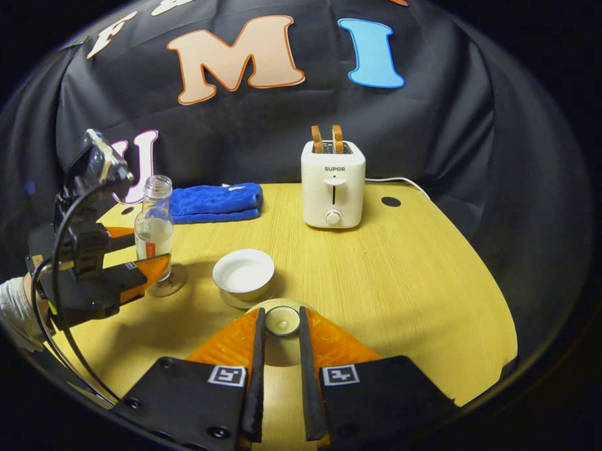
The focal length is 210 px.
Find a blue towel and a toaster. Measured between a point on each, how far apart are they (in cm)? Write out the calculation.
Blue towel: at (202, 203), depth ≈ 56.0 cm
Toaster: at (332, 169), depth ≈ 34.6 cm
Gap across the image ≈ 32.1 cm
Depth gap = 56.0 - 34.6 = 21.4 cm
Distance = √(gap across the image² + depth gap²) = √(32.1² + 21.4²) = 38.6 cm
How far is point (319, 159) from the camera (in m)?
0.354
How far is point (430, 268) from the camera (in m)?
0.286
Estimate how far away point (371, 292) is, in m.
0.272
